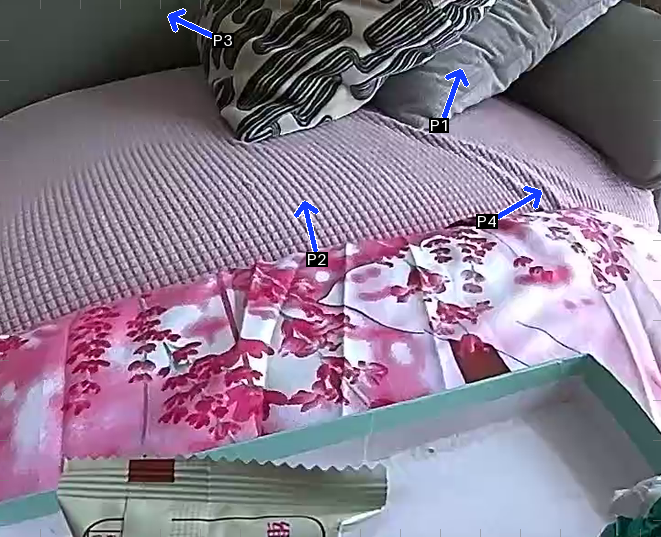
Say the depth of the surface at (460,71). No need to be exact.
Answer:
535 mm
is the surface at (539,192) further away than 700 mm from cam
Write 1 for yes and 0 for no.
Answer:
0
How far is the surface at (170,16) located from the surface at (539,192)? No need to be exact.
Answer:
588 mm
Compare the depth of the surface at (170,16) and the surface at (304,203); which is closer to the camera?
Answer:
the surface at (304,203)
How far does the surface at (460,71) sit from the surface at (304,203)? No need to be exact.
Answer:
243 mm
